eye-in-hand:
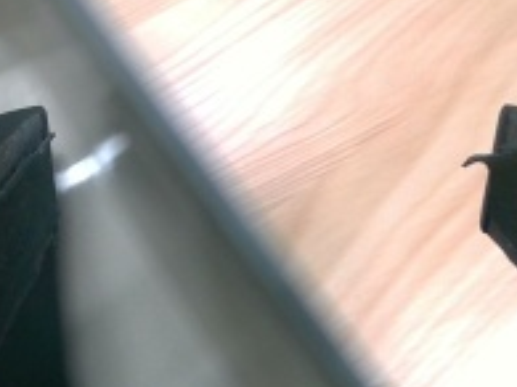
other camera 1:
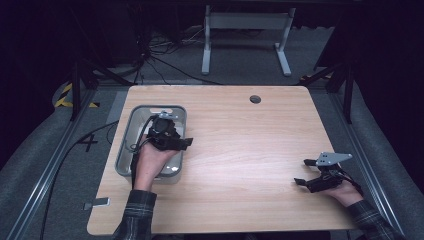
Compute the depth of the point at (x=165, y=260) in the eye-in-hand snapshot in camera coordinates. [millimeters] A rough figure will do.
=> 206 millimeters
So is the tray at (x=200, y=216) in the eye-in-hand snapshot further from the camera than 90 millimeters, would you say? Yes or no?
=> Yes
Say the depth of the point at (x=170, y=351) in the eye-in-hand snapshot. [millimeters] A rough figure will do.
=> 197 millimeters
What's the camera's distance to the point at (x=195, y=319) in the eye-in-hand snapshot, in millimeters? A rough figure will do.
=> 201 millimeters
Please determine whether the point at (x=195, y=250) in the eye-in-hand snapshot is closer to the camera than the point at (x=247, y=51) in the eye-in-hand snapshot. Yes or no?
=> Yes
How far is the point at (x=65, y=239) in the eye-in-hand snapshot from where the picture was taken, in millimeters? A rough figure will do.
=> 202 millimeters
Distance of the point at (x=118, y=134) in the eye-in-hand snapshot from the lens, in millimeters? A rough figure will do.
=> 217 millimeters
